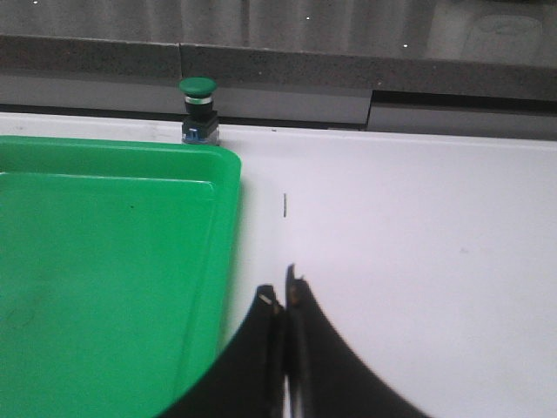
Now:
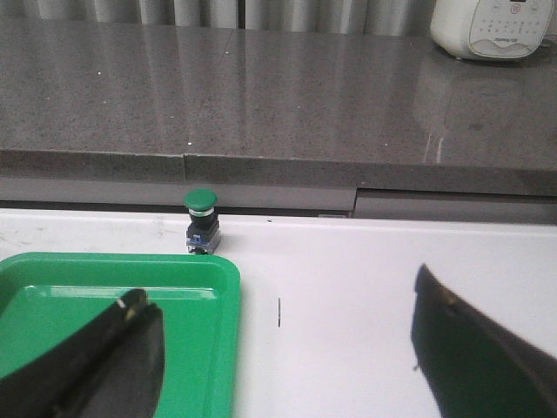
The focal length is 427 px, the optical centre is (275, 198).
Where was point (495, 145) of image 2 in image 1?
[525, 50]
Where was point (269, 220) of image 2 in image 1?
[273, 130]
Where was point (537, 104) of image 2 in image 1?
out of view
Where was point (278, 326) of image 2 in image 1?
[284, 217]
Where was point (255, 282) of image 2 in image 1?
[257, 179]
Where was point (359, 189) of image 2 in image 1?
[374, 93]
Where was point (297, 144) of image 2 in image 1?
[306, 42]
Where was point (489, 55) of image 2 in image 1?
out of view
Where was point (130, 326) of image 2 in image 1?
on the gripper
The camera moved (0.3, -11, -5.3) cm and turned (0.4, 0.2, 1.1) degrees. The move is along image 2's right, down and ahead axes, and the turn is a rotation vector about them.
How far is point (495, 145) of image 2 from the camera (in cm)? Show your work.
Same point in image 1: (525, 50)
Lens distortion: small
Corrected for the turn = (525, 50) rotated by (-0.4, -0.2, -1.1) degrees = (520, 49)
Shift in y = 49 - 145 = -96 px
Pixels from centre = 49 - 198 = -149 px
Depth = (focal length * move down - pixels from centre * move ahead) / shift = (427 * (-11) - (-149) * (-5.3)) / (-96) = (-4697 - 789.7) / (-96) = -5486.7 / (-96) = 57.2 cm
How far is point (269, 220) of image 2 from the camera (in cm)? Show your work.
Same point in image 1: (273, 130)
Lens distortion: small
Corrected for the turn = (273, 130) rotated by (-0.4, -0.2, -1.1) degrees = (270, 133)
Shift in y = 133 - 220 = -87 px
Pixels from centre = 133 - 198 = -65 px
Depth = (focal length * move down - pixels from centre * move ahead) / shift = (427 * (-11) - (-65) * (-5.3)) / (-87) = (-4697 - 344.5) / (-87) = -5041.5 / (-87) = 57.9 cm
